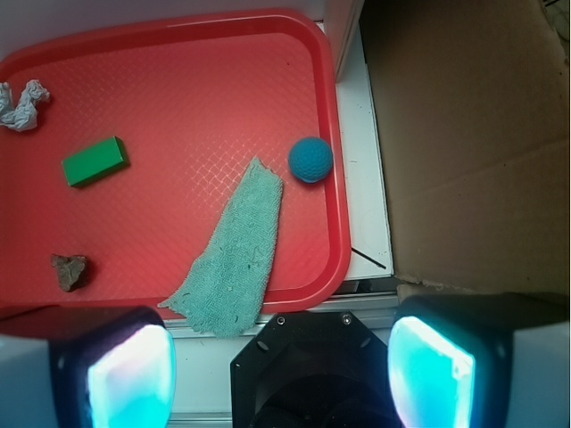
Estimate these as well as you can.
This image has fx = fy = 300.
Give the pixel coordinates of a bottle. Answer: I can't tell, because I don't see any bottle.
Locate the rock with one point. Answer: column 68, row 270
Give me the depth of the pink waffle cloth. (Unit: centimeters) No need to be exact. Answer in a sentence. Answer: This photo doesn't show any pink waffle cloth.
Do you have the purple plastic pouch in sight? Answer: No.
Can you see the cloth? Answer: Yes.
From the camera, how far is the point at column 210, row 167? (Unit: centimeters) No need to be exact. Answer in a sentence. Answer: It's roughly 30 cm from the lens.
